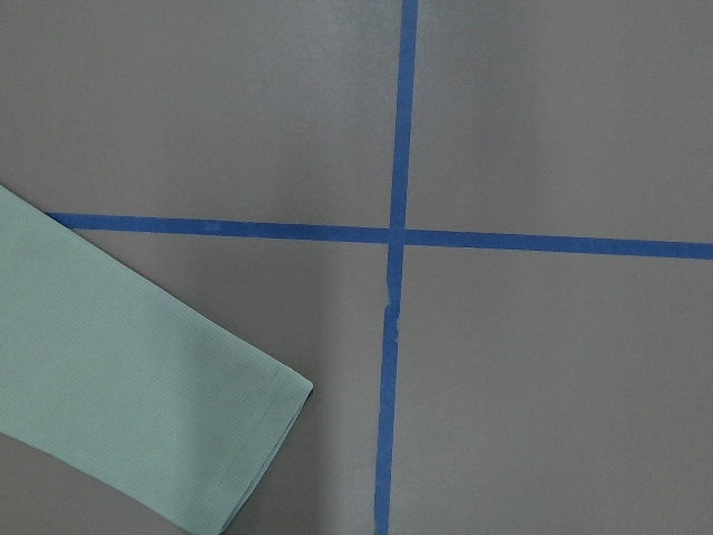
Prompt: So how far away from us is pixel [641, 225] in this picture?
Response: 33.0 cm

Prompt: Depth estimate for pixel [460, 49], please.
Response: 33.4 cm

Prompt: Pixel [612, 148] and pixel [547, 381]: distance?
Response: 15.5 cm

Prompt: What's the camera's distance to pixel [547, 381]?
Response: 33.2 cm

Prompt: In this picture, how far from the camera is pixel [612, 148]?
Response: 33.0 cm

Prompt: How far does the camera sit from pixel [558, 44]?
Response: 33.1 cm

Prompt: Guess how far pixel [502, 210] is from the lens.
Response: 33.3 cm

